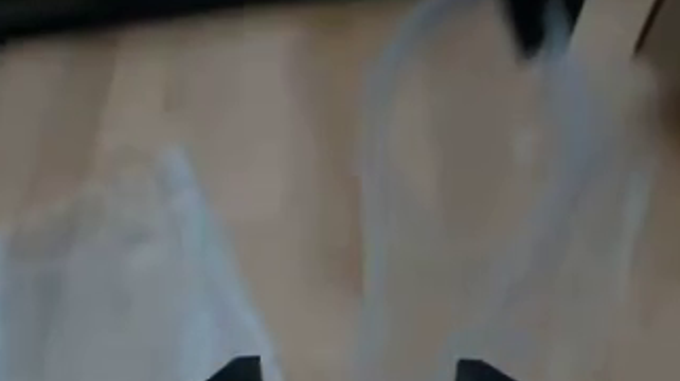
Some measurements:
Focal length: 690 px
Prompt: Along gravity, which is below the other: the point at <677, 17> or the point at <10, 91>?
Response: the point at <10, 91>

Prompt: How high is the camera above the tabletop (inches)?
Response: 12.2 in

